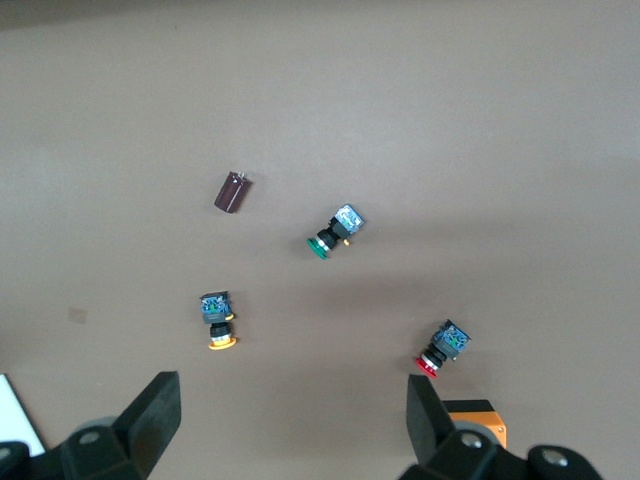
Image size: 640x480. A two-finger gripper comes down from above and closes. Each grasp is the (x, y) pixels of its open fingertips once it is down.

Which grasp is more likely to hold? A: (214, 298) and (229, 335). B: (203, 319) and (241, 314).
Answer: B

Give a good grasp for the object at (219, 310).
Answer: [[198, 322], [246, 307]]

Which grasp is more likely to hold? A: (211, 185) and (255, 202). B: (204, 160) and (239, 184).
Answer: A

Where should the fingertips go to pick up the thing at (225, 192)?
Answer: [[219, 183], [249, 201]]

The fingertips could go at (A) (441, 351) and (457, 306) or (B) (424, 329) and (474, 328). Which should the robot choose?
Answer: B

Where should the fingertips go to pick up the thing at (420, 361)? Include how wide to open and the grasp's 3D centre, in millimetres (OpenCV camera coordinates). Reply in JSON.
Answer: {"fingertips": [[424, 334], [458, 358]], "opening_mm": 60, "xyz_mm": [169, 149, 548]}

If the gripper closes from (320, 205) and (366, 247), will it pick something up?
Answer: Yes

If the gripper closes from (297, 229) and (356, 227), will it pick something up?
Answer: No

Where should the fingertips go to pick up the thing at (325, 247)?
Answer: [[322, 217], [353, 248]]

